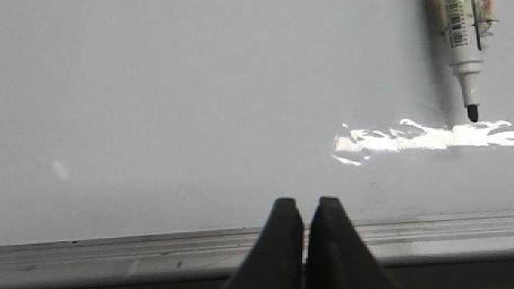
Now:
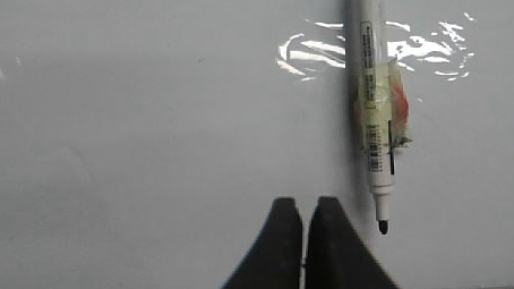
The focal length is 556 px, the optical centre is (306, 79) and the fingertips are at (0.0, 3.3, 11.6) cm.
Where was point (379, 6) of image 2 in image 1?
out of view
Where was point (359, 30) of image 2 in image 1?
out of view
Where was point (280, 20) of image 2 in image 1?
out of view
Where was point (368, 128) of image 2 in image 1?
[447, 0]
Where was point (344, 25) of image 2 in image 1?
out of view
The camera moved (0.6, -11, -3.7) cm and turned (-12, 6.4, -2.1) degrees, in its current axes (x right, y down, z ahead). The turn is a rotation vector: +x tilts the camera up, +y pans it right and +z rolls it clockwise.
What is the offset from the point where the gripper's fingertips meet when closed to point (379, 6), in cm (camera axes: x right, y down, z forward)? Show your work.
In image 1: out of view, so can't triangulate
Estimated depth ~ 27.7 cm
Right of the camera = (x - centre x) * depth / focal length = (379 - 306) * 27.7 / 556 = 3.6 cm
Down from the camera = (y - centre y) * depth / focal length = (6 - 79) * 27.7 / 556 = -3.6 cm
Offset = (right, down, depth) - fingertips = (3.6, -3.6, 27.7) - (0.0, 3.3, 11.6) = (3.6, -6.9, 16.1) cm
Is that point where the fingertips would close? no
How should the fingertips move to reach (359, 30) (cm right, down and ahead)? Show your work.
In image 1: out of view, so can't triangulate
Estimated depth ~ 28.2 cm
Right of the camera = (x - centre x) * depth / focal length = (359 - 306) * 28.2 / 556 = 2.7 cm
Down from the camera = (y - centre y) * depth / focal length = (30 - 79) * 28.2 / 556 = -2.5 cm
Offset = (right, down, depth) - fingertips = (2.7, -2.5, 28.2) - (0.0, 3.3, 11.6) = (2.7, -5.8, 16.6) cm
Is that point where the fingertips would close? no
